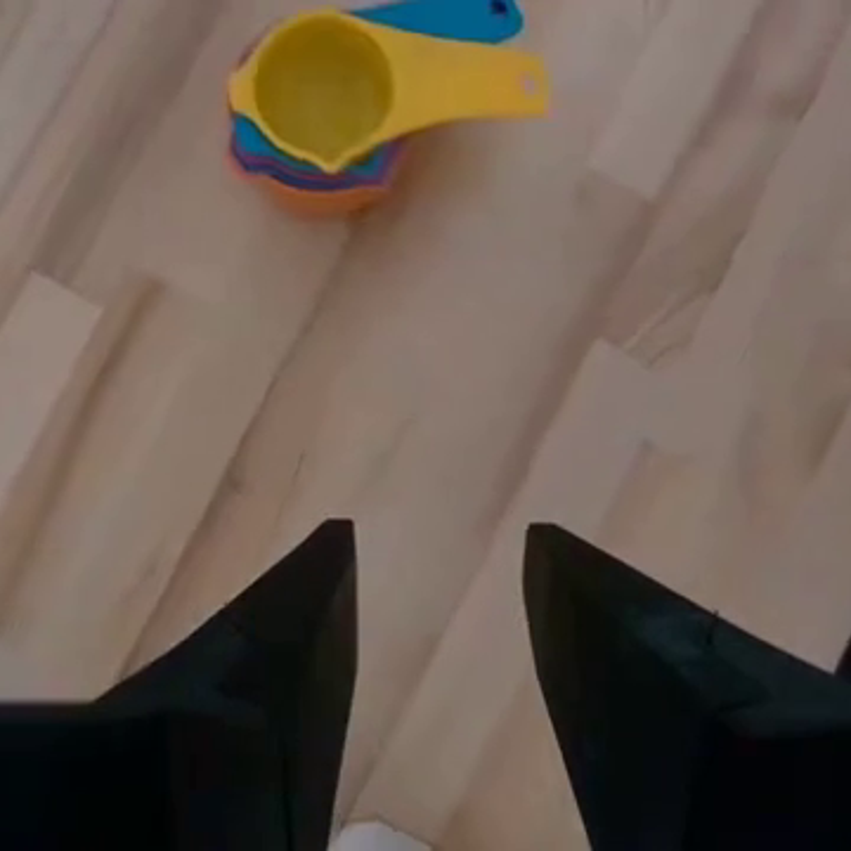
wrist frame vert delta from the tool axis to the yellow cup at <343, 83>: up: 8.6 centimeters
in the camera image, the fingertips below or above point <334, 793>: above
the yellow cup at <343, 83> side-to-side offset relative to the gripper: left: 2.9 centimeters
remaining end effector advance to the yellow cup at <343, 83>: 27.6 centimeters
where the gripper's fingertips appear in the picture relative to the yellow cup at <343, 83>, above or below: below
